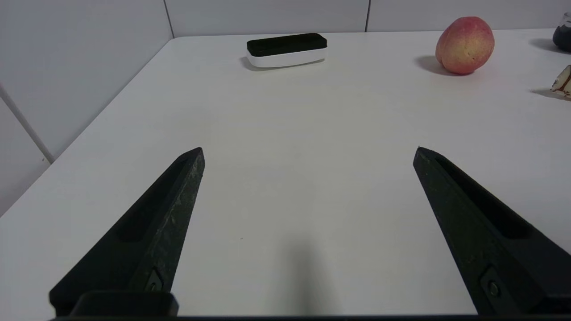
Q1. Give the depth of the surface at (132, 117) relative to the camera. Give it in centimeters. Answer in JSON.
A1. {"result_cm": 37.5}

Q2. Seen from the camera, which is farther off, the surface at (521, 127) or the surface at (280, 83)? Answer in JSON.
A2. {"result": "surface at (280, 83)"}

Q3. Checking: how far is the surface at (260, 279) from my camera right now (centimeters)? Answer in JSON.
A3. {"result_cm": 21.3}

Q4. What depth would a depth sensor at the camera report for the surface at (547, 39) (centimeters)? Answer in JSON.
A4. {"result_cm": 52.7}

